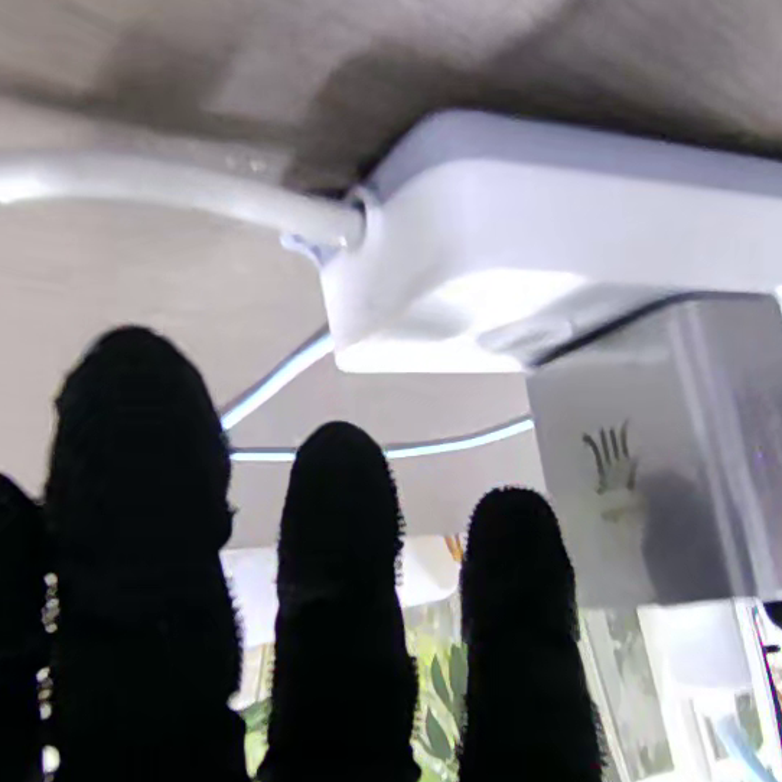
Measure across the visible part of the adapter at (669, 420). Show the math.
True size ≈ 5.3 cm
Edge pixels: (640, 317), (720, 599)
Size in pixels = √((720 − 640)² + (599 − 317)²) = 293 px
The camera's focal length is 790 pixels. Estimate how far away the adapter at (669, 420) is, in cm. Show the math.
Distance from the camera = focal length × true size ÷ size in pixels = 790 × 5.3 ÷ 293 = 14.3 cm
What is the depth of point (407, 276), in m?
0.13
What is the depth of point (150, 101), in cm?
11.1
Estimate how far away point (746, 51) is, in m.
0.12
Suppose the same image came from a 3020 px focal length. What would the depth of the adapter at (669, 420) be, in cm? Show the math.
Distance from the camera = focal length × true size ÷ size in pixels = 3020 × 5.3 ÷ 293 = 54.6 cm
